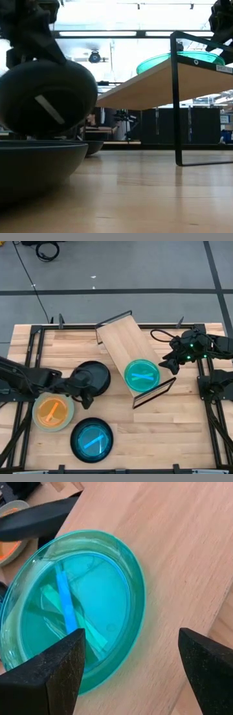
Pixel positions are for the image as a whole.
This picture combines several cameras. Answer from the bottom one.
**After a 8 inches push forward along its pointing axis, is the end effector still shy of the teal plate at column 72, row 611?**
no

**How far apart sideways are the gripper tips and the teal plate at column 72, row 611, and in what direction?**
I'd say 5.2 centimeters left.

